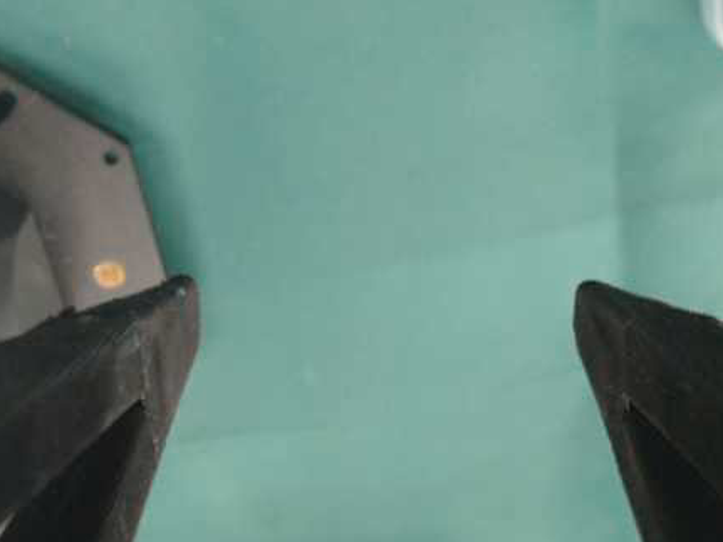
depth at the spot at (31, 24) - 14.7 inches.
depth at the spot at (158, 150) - 15.6 inches.
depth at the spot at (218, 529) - 18.8 inches.
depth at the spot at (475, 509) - 19.1 inches.
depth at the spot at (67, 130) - 14.8 inches.
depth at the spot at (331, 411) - 17.9 inches.
